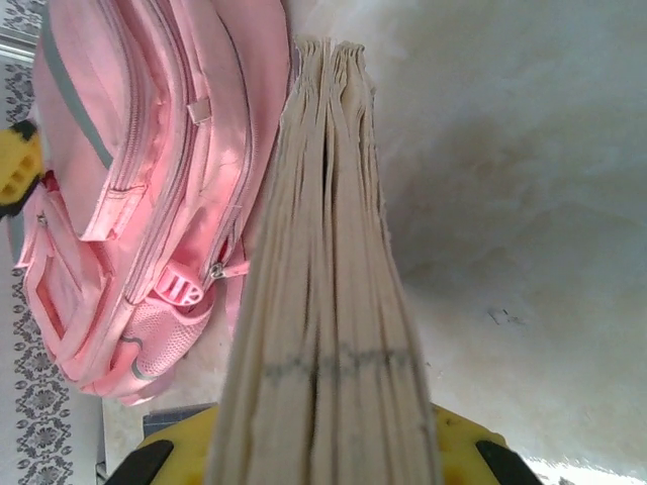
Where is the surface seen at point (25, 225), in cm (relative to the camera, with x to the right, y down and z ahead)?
(-30.5, -2.2, 40.3)

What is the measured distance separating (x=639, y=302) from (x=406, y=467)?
0.131m

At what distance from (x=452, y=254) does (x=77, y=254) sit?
0.290 meters

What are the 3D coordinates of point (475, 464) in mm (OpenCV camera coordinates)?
(25, 36, 64)

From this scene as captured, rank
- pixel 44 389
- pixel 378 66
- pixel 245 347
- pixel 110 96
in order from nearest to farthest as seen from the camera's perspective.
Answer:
pixel 245 347 → pixel 378 66 → pixel 110 96 → pixel 44 389

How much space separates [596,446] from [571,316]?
5.0 cm

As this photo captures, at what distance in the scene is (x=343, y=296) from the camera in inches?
2.80

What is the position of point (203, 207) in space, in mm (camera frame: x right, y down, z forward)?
(-84, -27, 278)

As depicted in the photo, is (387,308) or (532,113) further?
(532,113)

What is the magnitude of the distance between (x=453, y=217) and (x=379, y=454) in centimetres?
15.1

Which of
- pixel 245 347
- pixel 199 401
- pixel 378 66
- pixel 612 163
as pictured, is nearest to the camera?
pixel 245 347

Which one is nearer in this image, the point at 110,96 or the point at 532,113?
the point at 532,113

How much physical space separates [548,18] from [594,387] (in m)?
0.150

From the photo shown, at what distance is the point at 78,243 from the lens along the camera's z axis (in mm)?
320

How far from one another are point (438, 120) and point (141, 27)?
19.8cm

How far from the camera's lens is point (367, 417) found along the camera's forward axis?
63 millimetres

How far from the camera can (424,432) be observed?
0.064 meters

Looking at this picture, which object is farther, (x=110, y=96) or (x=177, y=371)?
(x=177, y=371)

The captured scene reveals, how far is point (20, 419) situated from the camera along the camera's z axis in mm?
612

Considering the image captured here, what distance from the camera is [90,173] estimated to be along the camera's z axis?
284 millimetres

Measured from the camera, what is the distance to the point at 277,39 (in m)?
0.273

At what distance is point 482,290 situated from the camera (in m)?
0.184

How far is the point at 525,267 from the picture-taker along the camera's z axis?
0.559ft
